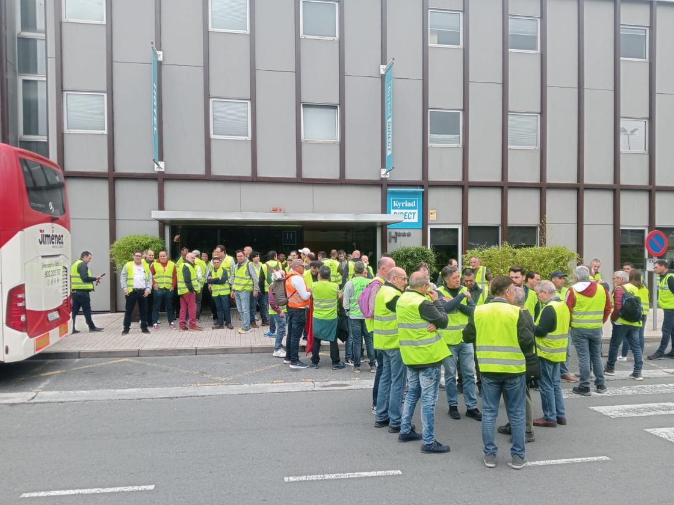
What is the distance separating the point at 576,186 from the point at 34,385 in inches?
648

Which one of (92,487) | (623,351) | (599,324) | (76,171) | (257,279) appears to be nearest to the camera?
(92,487)

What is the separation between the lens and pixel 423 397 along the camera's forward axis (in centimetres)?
541

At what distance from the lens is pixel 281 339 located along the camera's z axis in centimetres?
1027

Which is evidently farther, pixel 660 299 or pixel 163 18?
pixel 163 18

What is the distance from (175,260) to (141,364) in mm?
6117

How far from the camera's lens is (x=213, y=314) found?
46.2 ft

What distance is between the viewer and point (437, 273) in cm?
1660

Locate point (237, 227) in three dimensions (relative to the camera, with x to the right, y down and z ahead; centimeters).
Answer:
(-313, -79, 1645)

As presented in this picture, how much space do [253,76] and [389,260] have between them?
1073cm

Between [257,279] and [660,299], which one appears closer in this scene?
[660,299]

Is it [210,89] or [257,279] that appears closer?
[257,279]

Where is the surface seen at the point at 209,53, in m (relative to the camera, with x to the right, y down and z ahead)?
(-3.78, -5.91, 15.53)

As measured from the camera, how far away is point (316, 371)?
9123mm

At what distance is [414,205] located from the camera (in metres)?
16.8

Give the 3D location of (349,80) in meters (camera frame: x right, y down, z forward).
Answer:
(0.39, -5.40, 16.31)

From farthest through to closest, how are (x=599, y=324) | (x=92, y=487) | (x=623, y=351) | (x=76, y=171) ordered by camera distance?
(x=76, y=171) → (x=623, y=351) → (x=599, y=324) → (x=92, y=487)

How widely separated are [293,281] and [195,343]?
3.21 metres

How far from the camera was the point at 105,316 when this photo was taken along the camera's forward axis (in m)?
14.7

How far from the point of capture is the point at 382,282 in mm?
7218

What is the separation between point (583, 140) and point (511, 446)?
15183 mm

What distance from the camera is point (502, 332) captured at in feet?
16.3

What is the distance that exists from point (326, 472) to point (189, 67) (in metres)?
13.6
